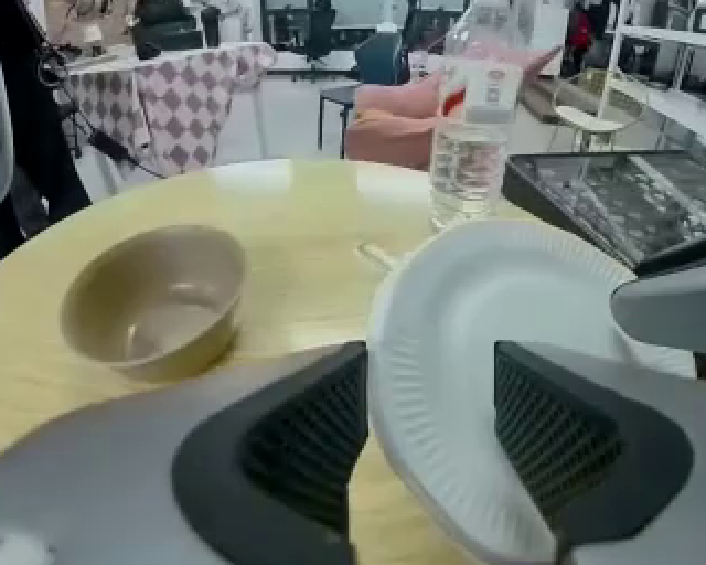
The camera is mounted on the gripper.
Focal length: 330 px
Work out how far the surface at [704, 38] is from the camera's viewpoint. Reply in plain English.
The z-distance from the camera to the surface at [704, 38] is 637 mm.

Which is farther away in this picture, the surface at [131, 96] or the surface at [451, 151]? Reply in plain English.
Of the surface at [131, 96] and the surface at [451, 151], the camera is farther from the surface at [131, 96].

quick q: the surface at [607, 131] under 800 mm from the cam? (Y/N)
N.

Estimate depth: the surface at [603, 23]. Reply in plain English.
The camera sees the surface at [603, 23] at a depth of 2815 mm.

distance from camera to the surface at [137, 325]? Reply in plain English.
In camera coordinates, the surface at [137, 325] has a depth of 228 mm.

